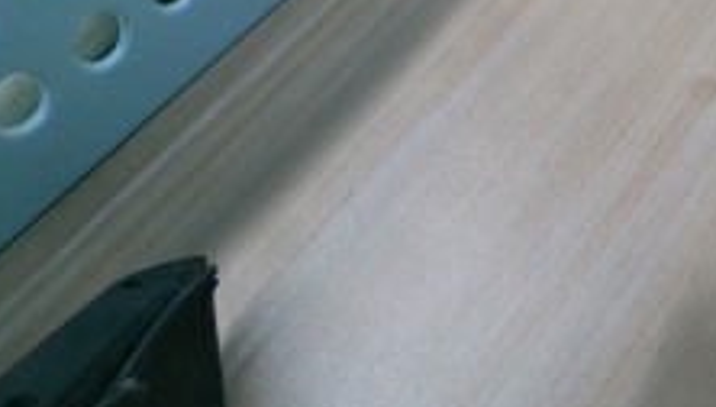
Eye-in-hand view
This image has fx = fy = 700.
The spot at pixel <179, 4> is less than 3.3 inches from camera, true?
no
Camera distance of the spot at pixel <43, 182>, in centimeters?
around 11 centimeters
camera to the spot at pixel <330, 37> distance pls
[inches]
around 5 inches
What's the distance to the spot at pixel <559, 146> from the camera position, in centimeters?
around 12 centimeters
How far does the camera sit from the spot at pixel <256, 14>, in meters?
around 0.14 meters
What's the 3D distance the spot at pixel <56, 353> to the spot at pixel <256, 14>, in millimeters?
around 84 millimeters
